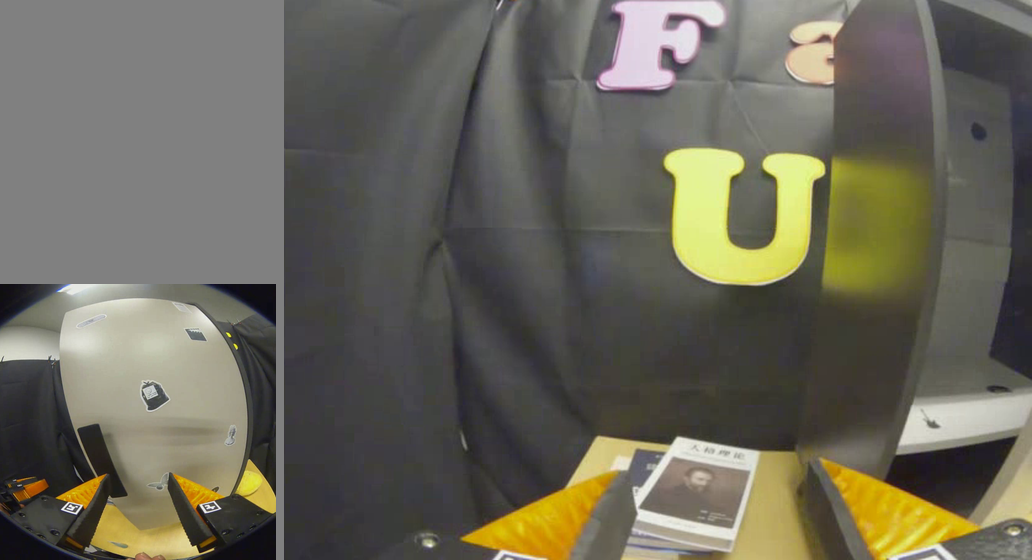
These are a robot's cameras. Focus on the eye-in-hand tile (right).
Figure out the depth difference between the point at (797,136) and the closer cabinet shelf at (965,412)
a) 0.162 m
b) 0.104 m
b

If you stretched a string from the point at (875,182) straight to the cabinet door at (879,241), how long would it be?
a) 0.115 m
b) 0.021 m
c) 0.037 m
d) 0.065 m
b

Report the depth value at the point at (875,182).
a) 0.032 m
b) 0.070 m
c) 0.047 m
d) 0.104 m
d

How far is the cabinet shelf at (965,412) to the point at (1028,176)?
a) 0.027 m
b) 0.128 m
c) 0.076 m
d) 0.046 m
b

